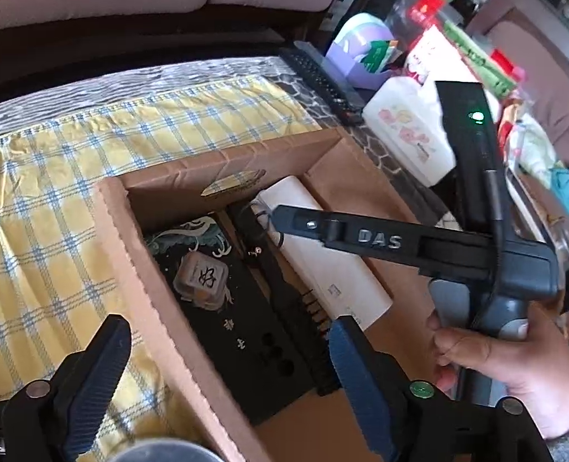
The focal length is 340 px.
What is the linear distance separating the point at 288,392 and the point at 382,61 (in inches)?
21.83

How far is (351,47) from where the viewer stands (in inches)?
21.08

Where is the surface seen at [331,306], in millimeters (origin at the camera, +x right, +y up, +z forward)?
(42, -65, 294)

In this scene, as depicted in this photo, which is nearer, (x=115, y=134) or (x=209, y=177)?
(x=209, y=177)

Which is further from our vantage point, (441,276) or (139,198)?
(139,198)

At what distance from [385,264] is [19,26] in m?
0.82

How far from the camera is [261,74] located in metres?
0.47

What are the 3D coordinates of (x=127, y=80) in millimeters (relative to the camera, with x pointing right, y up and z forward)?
(-181, 182, 348)

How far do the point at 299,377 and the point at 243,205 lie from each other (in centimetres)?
15.9

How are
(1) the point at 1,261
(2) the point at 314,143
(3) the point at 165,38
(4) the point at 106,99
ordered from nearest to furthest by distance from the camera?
(1) the point at 1,261
(2) the point at 314,143
(4) the point at 106,99
(3) the point at 165,38

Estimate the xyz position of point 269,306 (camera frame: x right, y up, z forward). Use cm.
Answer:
(-1.1, -5.8, 25.7)

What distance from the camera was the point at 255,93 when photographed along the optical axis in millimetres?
422

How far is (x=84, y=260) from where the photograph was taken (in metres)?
0.23

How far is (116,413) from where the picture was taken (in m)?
0.18

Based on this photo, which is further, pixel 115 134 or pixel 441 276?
pixel 115 134

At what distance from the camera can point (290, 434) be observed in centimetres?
23.1

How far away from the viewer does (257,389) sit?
0.22 meters

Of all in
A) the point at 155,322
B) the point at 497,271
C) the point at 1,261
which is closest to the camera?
the point at 497,271

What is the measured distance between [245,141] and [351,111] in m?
0.21

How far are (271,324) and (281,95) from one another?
0.32 meters

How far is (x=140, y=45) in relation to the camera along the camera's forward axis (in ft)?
2.43

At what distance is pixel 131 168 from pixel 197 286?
138 millimetres

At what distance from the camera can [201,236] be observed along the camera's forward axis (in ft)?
0.86
